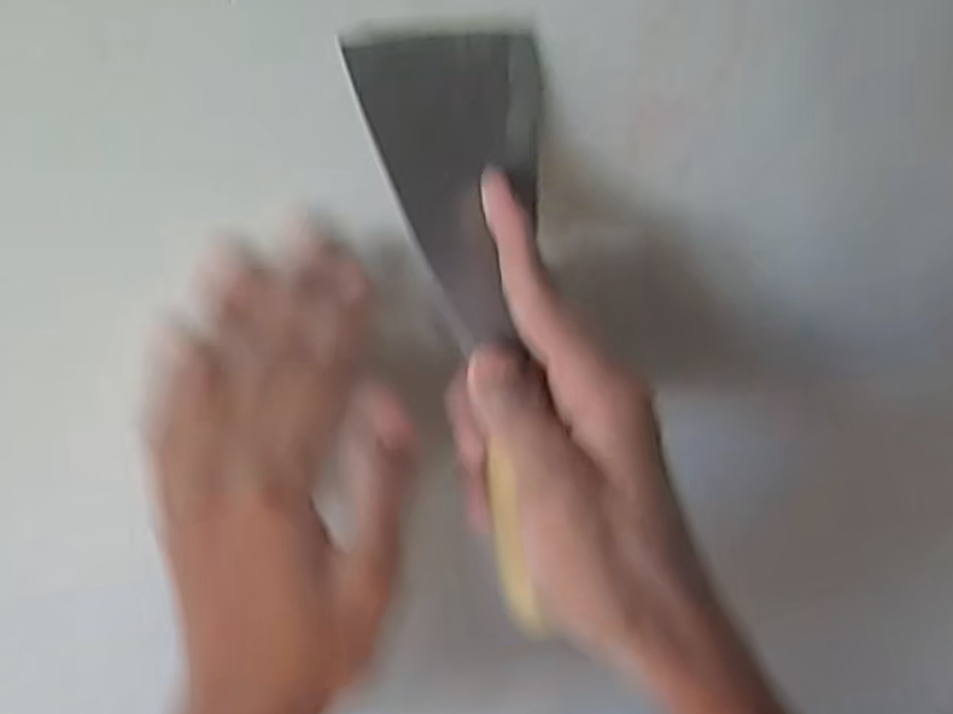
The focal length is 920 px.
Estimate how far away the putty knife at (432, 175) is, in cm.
31.1
